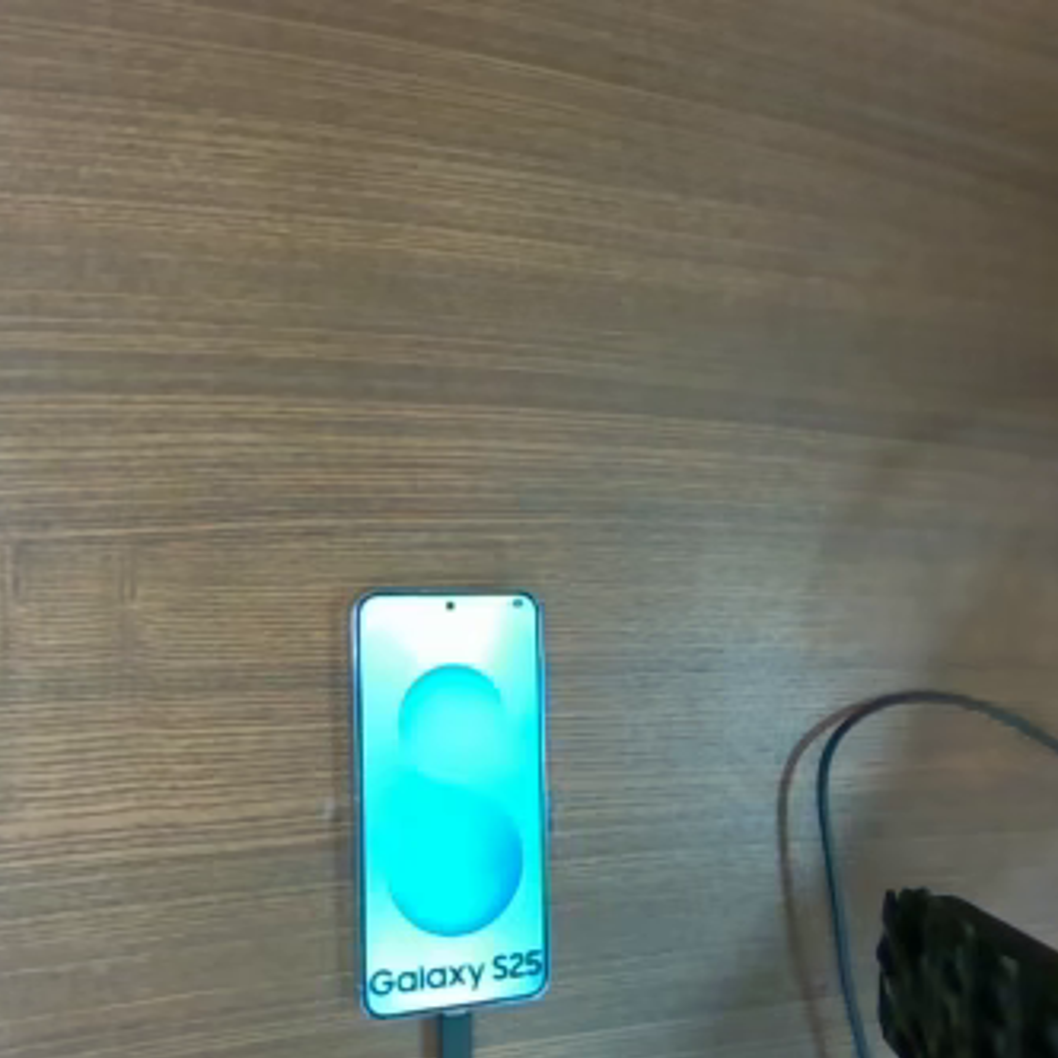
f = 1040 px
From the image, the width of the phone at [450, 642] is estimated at 0.069 m.
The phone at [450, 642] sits 0.367 m from the camera.
